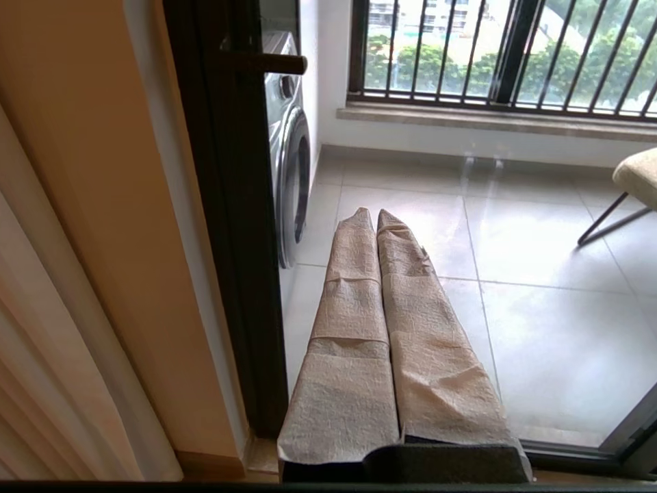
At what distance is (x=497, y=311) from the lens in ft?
5.04

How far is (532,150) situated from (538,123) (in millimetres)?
133

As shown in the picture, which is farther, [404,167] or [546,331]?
[404,167]

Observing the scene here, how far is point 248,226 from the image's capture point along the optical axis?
0.72 metres

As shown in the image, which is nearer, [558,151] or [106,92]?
[106,92]

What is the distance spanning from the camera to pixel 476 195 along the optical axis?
2020mm

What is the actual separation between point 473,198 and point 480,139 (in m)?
0.31

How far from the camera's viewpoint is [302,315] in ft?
5.05

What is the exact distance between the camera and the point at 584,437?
3.948 feet

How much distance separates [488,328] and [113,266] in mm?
1229

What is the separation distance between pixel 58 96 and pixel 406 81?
1.83 metres

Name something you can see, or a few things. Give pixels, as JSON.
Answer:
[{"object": "silver front-loading washing machine", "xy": [291, 171]}]

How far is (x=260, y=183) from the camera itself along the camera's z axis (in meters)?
0.67

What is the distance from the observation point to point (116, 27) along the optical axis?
455 millimetres

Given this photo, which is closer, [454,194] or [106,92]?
[106,92]

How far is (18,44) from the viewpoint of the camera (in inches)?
18.30

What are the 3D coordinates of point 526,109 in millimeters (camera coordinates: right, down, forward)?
(947, -651, 2092)

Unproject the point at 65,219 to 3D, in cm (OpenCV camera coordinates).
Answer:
(-35.6, -3.6, 60.2)
